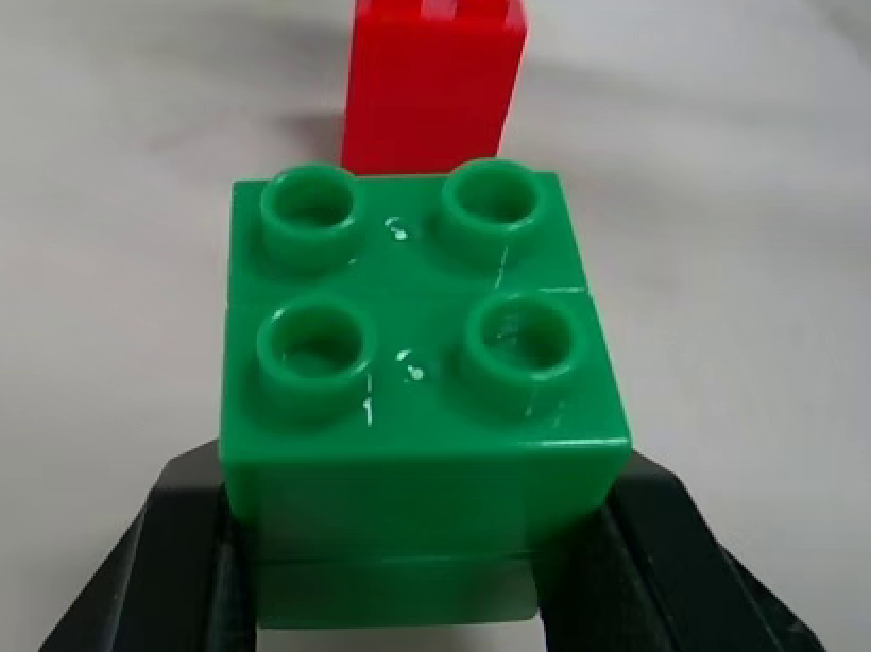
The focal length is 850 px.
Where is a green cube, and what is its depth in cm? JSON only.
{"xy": [421, 413], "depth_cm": 7.1}
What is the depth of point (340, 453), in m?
0.069
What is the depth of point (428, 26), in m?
0.146
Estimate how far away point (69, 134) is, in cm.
16.9
